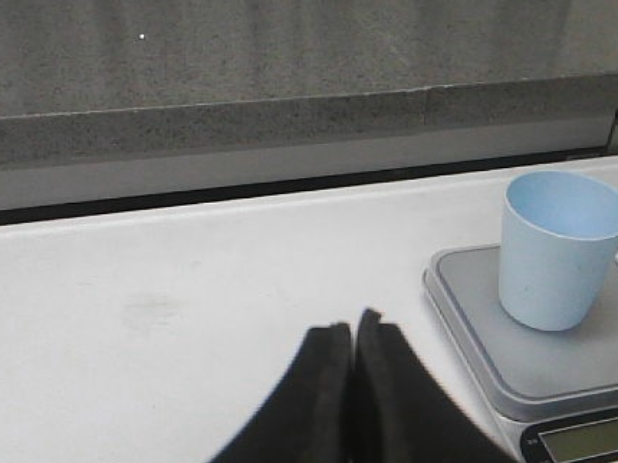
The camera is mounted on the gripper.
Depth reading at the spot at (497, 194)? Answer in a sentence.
The camera sees the spot at (497, 194) at a depth of 0.645 m.
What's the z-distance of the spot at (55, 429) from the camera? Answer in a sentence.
From the lens, the spot at (55, 429) is about 0.426 m away.
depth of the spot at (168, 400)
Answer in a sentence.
The camera is separated from the spot at (168, 400) by 0.444 m.
